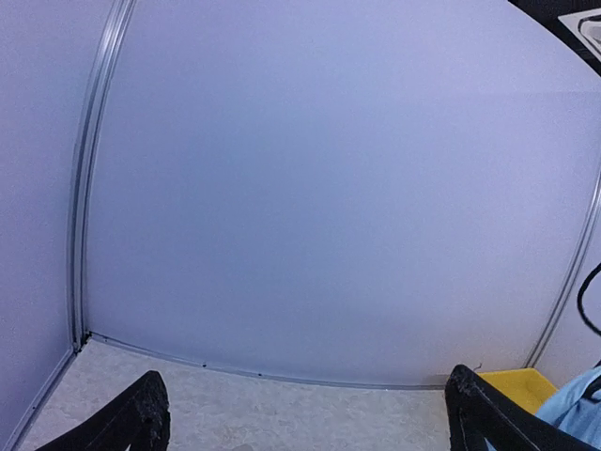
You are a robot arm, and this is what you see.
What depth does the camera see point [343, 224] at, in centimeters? roughly 59.9 centimeters
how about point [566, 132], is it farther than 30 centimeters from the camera yes
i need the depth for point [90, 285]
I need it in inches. roughly 22.2 inches
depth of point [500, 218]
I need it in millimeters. roughly 647 millimeters
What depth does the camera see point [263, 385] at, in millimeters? roughly 603 millimeters
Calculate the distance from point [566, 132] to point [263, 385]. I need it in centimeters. roughly 92.0 centimeters
